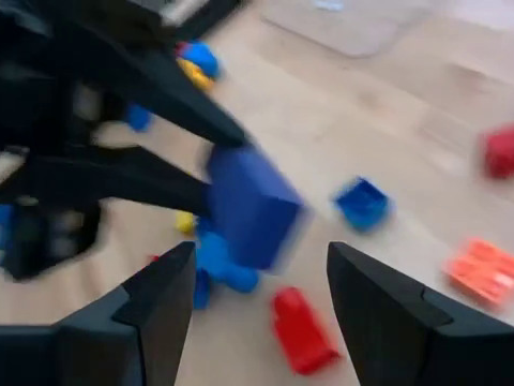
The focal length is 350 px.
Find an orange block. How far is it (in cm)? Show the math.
Position in the image: (485, 271)
Edge pixels: (473, 294), (501, 250)
Size in pixels = sqrt((501 - 473)^2 + (294 - 250)^2) = 52 px
Actual size ≈ 3.3 cm
Depth = focal length * actual size / size in pixels = 350 * 3.3 / 52 = 22.2 cm
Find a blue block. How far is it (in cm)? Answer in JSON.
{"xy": [254, 199], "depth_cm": 9.9}
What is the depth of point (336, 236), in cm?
29.3
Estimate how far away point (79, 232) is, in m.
0.184
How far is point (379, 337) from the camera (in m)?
0.075
